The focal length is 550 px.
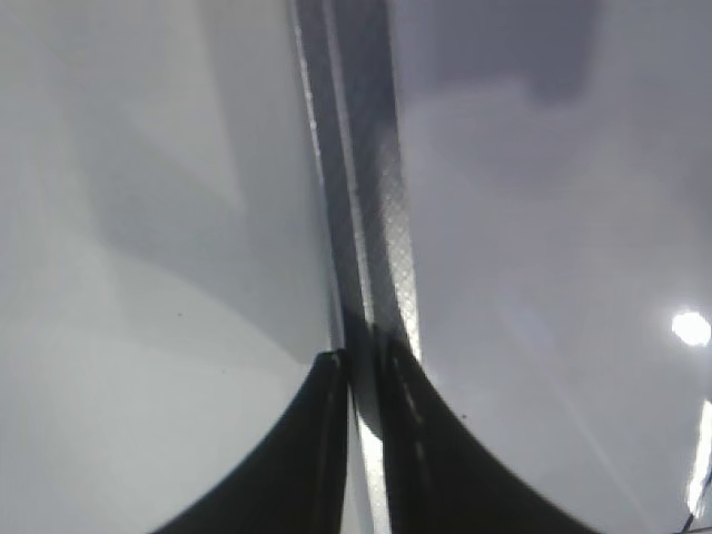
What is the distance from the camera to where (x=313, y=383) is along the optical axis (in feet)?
0.330

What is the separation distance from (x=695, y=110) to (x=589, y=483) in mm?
139

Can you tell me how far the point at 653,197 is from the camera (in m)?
0.173

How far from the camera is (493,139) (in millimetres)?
159

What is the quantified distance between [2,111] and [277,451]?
0.106 m

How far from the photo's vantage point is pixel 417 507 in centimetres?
6.9

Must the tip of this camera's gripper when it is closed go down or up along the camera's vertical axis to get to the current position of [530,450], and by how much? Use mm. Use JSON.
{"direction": "down", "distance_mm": 41}

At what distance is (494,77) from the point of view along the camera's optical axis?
0.153 meters

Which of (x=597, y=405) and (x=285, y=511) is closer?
(x=285, y=511)

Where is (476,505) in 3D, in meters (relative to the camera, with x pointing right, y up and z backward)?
(0.015, -0.031, -0.067)

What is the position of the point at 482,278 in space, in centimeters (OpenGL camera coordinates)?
(4.0, -1.0, -17.5)

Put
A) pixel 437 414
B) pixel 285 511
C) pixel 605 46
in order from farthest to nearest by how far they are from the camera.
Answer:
pixel 605 46 > pixel 437 414 > pixel 285 511

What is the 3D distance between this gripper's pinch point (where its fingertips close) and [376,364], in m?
0.020

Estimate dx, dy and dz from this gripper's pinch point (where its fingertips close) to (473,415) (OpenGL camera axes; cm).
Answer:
(3.8, -2.6, -7.0)

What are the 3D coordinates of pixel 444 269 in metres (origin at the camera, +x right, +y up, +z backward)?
(0.028, -0.007, -0.172)

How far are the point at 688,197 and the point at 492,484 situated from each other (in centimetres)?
14.3

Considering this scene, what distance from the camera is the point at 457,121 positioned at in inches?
6.13

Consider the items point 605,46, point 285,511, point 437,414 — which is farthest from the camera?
point 605,46

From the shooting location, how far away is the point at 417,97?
15.1 centimetres

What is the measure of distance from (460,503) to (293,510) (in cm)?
2.0

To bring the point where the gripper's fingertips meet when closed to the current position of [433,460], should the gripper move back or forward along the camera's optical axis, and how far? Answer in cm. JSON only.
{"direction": "back", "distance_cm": 4.3}

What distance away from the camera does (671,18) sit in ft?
0.490

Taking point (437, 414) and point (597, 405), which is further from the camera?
point (597, 405)

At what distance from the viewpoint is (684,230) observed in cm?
17.9

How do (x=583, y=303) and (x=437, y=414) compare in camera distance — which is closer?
(x=437, y=414)

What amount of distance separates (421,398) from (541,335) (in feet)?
0.345
